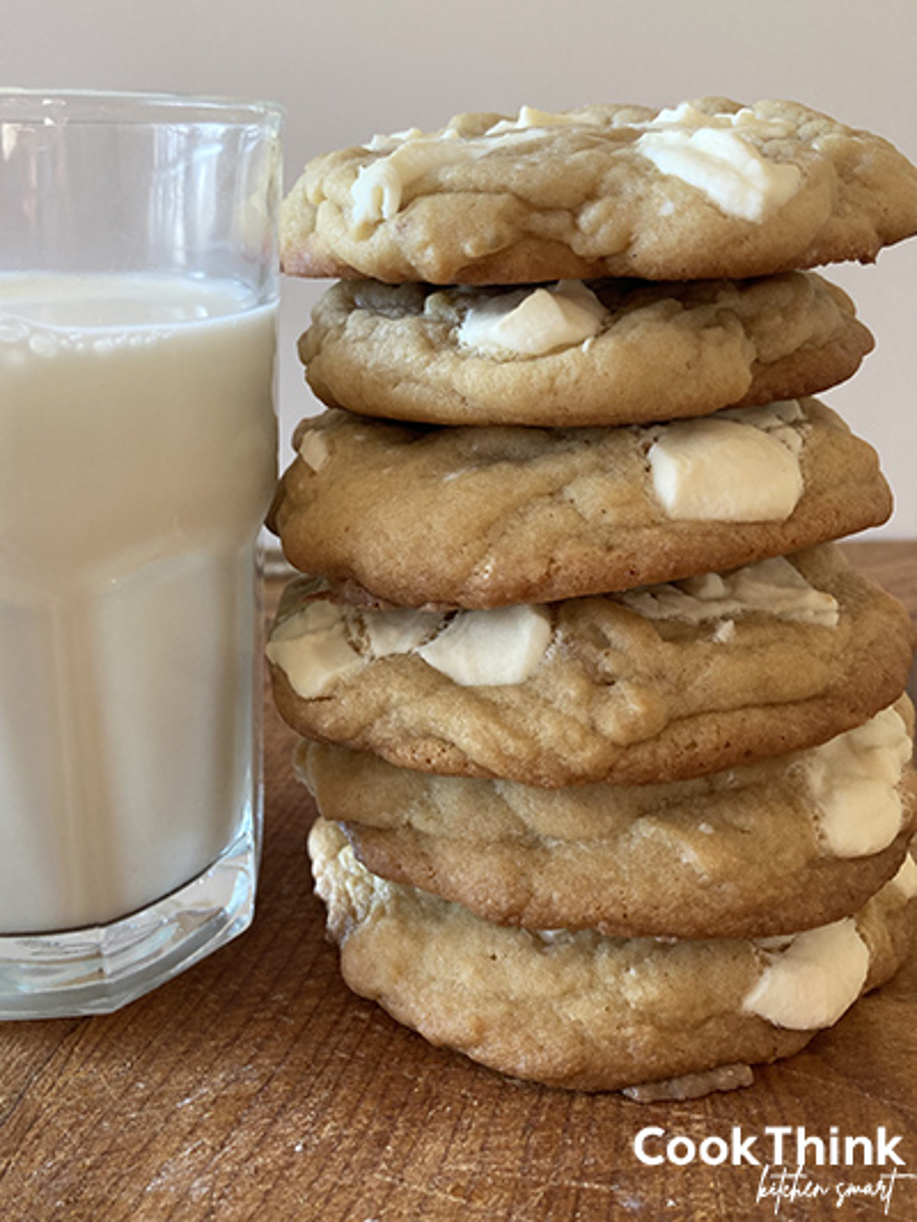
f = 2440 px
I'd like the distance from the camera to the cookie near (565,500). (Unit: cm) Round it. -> 35
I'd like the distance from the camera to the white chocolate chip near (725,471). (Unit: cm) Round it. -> 35
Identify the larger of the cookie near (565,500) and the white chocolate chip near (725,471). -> cookie
